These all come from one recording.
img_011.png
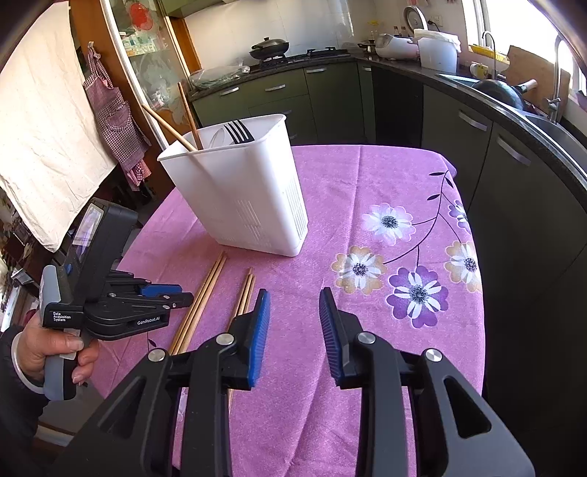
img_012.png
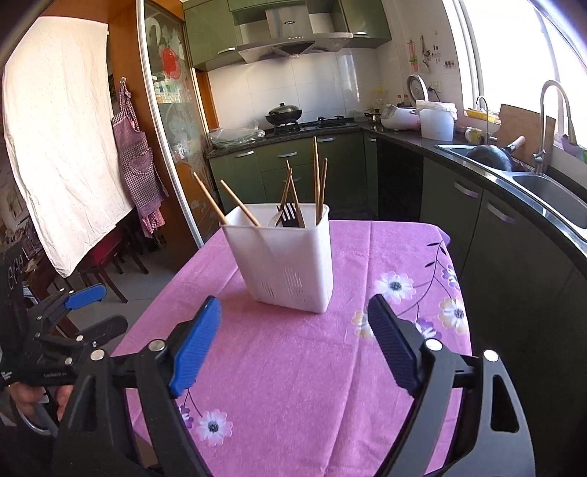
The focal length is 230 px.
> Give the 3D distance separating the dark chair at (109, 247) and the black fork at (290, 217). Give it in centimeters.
187.9cm
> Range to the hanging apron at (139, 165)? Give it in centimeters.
108.3cm
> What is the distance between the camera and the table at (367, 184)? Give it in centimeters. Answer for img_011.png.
34.1cm
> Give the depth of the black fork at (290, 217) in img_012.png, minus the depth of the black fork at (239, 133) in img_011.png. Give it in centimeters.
9.6cm
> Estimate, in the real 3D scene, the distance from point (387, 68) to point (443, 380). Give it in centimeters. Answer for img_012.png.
243.6cm
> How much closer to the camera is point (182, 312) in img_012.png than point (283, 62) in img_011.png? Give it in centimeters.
97.2cm
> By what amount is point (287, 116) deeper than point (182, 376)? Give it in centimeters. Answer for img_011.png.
150.8cm
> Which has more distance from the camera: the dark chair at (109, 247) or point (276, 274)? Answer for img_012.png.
the dark chair at (109, 247)
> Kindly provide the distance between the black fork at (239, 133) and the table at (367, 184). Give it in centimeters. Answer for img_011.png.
21.6cm
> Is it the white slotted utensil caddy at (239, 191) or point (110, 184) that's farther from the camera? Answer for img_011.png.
point (110, 184)
